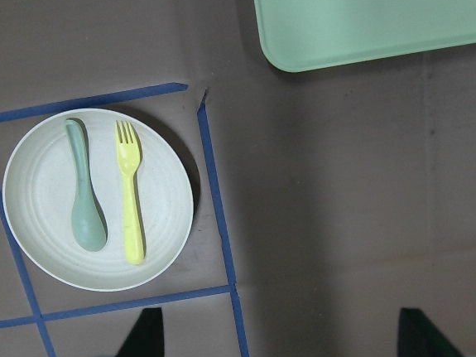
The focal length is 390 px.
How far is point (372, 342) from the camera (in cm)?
49.5
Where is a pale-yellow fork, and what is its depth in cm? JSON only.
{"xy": [128, 194], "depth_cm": 42.4}
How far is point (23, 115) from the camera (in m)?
0.413
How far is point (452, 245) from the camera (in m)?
0.463
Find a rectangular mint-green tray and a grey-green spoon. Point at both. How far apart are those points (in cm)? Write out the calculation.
Rectangular mint-green tray: at (387, 27), depth ≈ 39.5 cm
Grey-green spoon: at (84, 197), depth ≈ 42.6 cm
Difference in the image plane ≈ 36.7 cm
Depth difference = 42.6 - 39.5 = 3.1 cm
Total distance = √(difference in the image plane² + depth difference²) = √(36.7² + 3.1²) = 36.8 cm
